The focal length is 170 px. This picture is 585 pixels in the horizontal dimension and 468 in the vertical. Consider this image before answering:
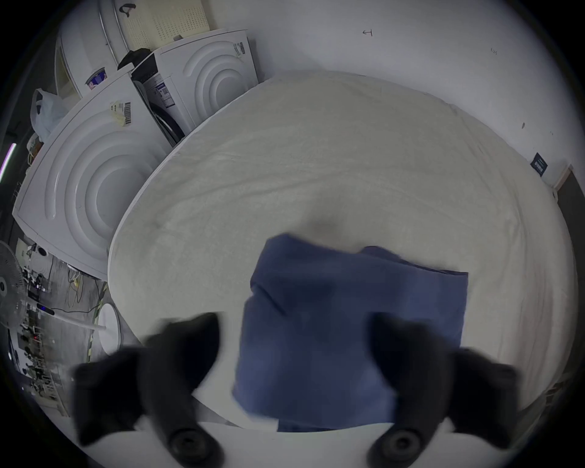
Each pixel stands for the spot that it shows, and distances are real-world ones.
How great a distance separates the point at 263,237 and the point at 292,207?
0.057 metres

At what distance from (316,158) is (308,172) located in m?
0.037

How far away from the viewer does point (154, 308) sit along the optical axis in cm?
19.8

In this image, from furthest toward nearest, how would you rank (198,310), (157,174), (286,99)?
(286,99)
(157,174)
(198,310)

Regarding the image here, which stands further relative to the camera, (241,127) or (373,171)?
(241,127)

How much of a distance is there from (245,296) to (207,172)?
0.251 metres

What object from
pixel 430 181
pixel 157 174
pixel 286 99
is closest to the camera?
pixel 430 181

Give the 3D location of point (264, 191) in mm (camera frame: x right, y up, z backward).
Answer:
(-44, 65, -257)

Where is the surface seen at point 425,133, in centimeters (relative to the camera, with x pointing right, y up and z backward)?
(32.1, 24.5, -29.1)

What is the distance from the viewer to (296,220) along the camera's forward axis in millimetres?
229

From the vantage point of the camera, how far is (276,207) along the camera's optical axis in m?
0.242

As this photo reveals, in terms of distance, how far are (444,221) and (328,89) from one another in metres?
0.534

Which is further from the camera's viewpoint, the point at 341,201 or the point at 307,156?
the point at 307,156

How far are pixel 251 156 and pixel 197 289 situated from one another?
0.248 m

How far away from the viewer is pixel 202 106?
53.3cm

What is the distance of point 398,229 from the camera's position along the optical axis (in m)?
0.203

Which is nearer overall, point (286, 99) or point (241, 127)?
point (241, 127)

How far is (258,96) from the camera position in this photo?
460 mm

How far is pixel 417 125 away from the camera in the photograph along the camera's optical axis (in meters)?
0.309

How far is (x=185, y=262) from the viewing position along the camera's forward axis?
0.224 m

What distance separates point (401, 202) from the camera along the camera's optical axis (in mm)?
220

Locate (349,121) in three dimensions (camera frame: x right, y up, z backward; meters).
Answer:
(0.127, 0.255, -0.323)

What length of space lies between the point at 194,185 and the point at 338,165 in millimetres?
266
